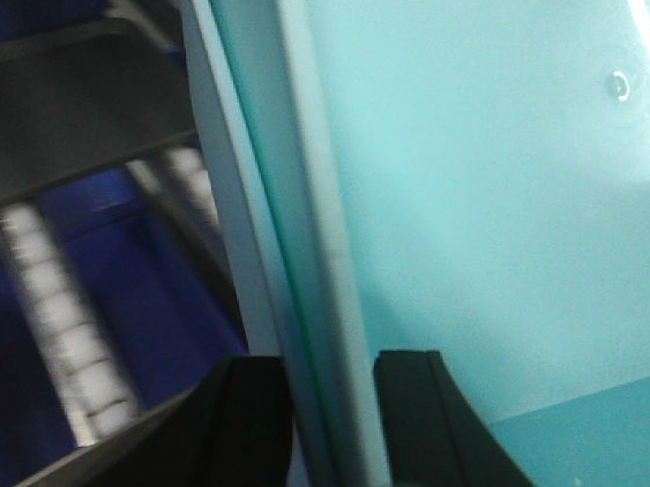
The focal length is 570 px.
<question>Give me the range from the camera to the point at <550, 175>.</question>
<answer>20.7cm</answer>
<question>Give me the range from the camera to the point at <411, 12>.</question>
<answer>18.1cm</answer>
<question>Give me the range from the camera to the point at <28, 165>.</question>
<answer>49.0cm</answer>
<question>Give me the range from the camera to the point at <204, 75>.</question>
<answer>13.2cm</answer>
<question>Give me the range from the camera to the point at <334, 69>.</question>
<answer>17.3cm</answer>
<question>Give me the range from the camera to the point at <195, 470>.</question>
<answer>7.2cm</answer>
